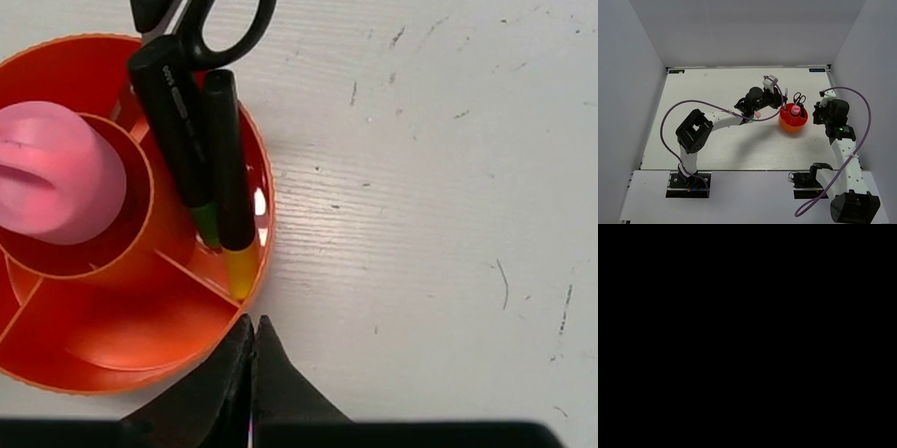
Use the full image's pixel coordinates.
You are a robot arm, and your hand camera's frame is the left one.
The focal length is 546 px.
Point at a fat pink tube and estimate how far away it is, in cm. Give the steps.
Position in the image: (45, 172)
Edge pixels: (15, 232), (75, 112)
Apparent size = √((75 − 15)² + (232 − 112)²) = 134 px
True size ≈ 4.0 cm
Depth = focal length × true size ÷ apparent size = 546 × 4.0 ÷ 134 = 16.3 cm
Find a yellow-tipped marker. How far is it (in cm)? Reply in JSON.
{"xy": [231, 169], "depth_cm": 22.3}
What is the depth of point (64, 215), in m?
0.162
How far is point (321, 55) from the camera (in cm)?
32.4
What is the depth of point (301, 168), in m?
0.317
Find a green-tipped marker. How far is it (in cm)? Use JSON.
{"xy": [176, 114], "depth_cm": 21.1}
